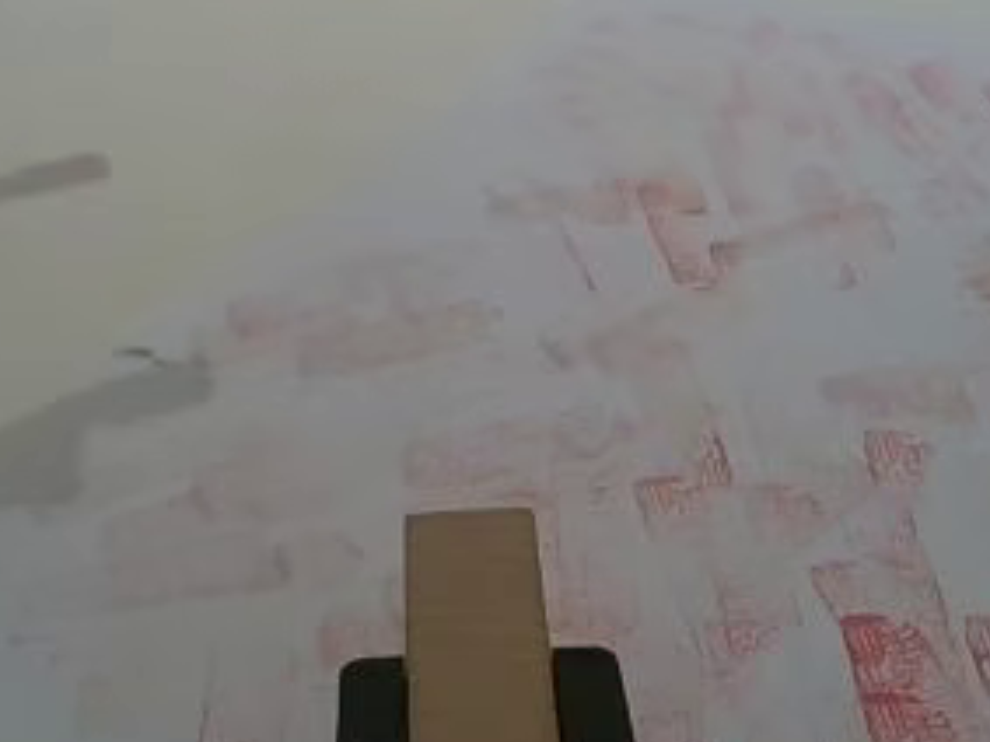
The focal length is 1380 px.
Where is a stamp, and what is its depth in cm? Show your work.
Pixel: (481, 694)
Opposite edges: (409, 725), (559, 720)
Apparent size = √((559 − 409)² + (725 − 720)²) = 150 px
True size ≈ 1.8 cm
Depth = focal length × true size / apparent size = 1380 × 1.8 / 150 = 16.6 cm
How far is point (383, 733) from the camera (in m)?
0.159
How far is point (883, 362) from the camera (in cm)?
26.4
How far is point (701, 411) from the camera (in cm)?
25.3
